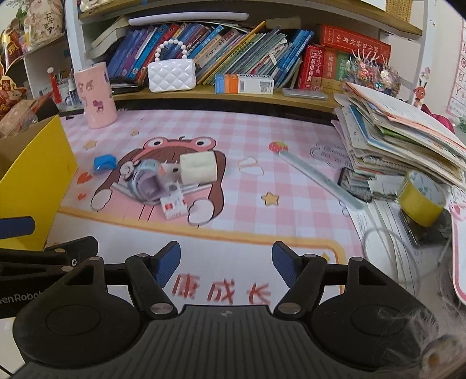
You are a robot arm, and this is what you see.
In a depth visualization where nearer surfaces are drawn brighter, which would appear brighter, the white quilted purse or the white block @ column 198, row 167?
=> the white block
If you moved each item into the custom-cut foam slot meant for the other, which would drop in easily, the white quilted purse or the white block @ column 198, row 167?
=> the white block
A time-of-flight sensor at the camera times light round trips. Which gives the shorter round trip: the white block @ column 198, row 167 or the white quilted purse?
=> the white block
